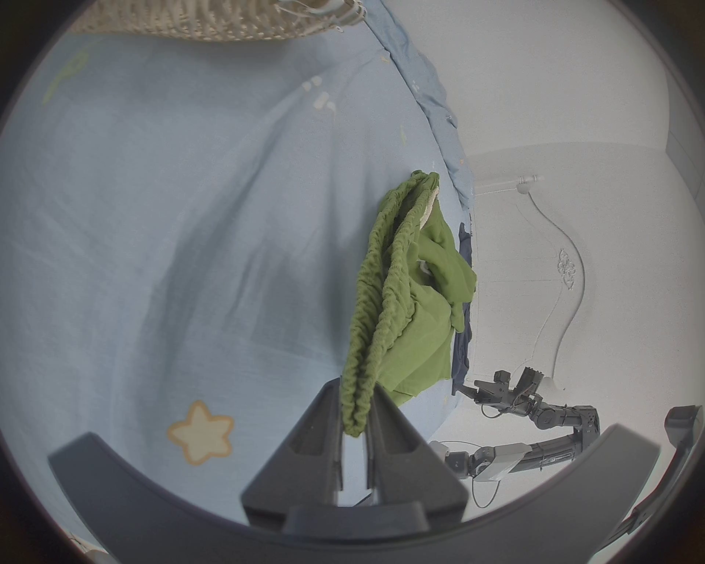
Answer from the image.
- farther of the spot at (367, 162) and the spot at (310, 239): spot at (367, 162)
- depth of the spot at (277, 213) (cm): 10.5
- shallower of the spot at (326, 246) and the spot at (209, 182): spot at (209, 182)
